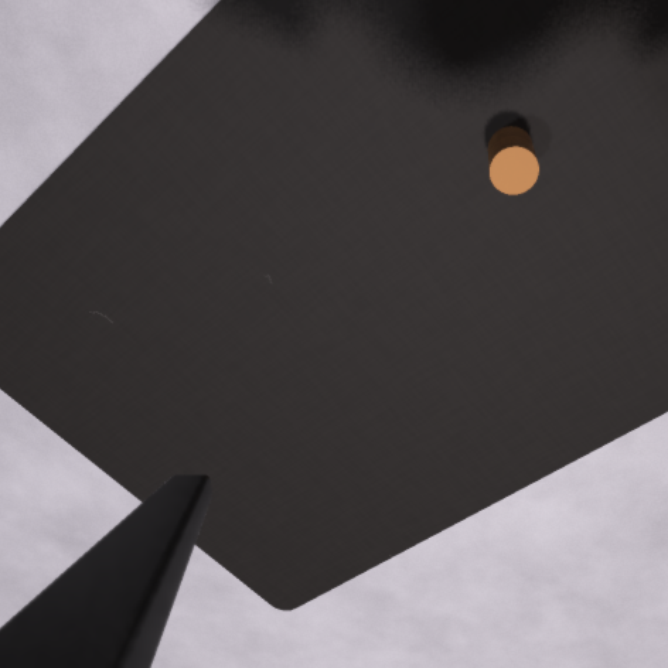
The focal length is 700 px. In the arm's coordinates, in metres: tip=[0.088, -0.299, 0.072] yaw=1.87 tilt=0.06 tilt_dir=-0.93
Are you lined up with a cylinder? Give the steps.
Cylinder: at (513, 160)
Where the gripper would land: (500, 175)
Offset right in the image ≈ 0.004 m
Offset up in the image ≈ 0.005 m
Image right, in the arm's axes = (cos(yaw), sin(yaw)) = (cos(1.87), sin(1.87)) = (-0.295, 0.956)
Image up, in the arm's axes = (-sin(yaw), cos(yaw)) = (-0.956, -0.295)
Move = offset right * image right + offset up * image up = 0.004 * (-0.295, 0.956) + 0.005 * (-0.956, -0.295) = (-0.006, 0.002) m
Target = tip + move = (0.088, -0.299) + (-0.006, 0.002) = (0.082, -0.297) m
Length of the move = sqrt((-0.006)^2 + 0.002^2) = 0.006 m
Lined up (within 0.02 m)? 0.006 < 0.02, so yes
